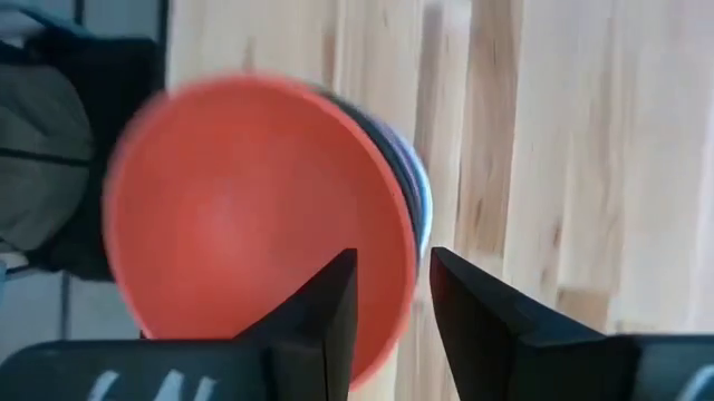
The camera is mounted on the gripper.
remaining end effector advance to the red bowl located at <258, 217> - 8.4 cm
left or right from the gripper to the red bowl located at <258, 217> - Left
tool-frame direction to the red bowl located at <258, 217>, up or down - Down
